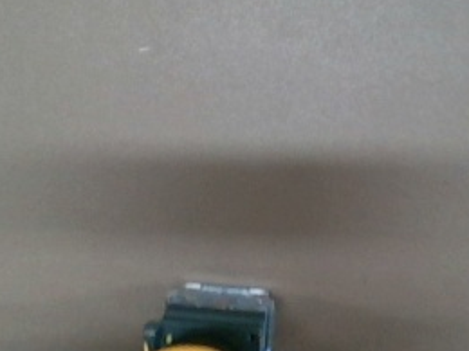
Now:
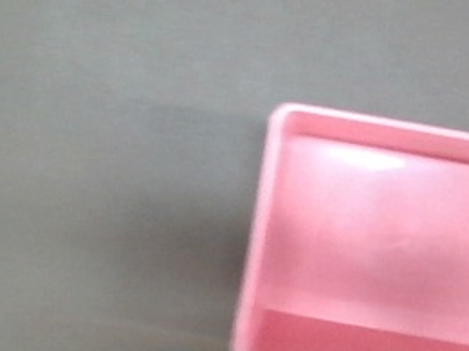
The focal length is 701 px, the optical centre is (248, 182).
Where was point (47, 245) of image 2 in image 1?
out of view
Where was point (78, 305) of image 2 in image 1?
out of view
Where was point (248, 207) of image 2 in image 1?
out of view
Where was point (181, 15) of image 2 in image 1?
out of view
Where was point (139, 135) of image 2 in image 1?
out of view
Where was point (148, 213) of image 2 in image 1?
out of view
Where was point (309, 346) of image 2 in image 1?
out of view
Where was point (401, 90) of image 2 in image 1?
out of view
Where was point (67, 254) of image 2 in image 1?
out of view
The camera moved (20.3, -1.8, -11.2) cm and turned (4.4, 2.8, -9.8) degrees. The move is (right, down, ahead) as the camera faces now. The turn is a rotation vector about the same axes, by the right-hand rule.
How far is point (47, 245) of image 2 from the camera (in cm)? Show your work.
Same point in image 1: out of view, so can't triangulate
Depth ≈ 35.6 cm
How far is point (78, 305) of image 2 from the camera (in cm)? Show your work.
Same point in image 1: out of view, so can't triangulate
Depth ≈ 35.7 cm
